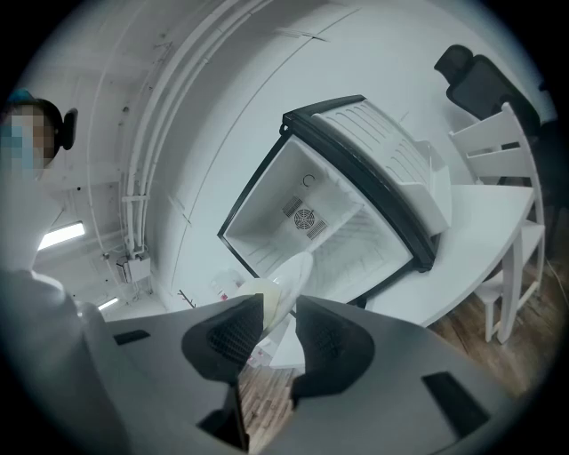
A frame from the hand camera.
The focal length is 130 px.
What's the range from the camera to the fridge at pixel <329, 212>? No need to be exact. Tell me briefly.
Looking through the camera, the fridge at pixel <329, 212> is about 0.49 m away.
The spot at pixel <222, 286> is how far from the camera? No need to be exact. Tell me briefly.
The spot at pixel <222, 286> lies at roughly 1.29 m from the camera.
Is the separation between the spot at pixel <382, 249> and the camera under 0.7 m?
yes
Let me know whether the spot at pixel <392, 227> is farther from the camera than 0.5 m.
no
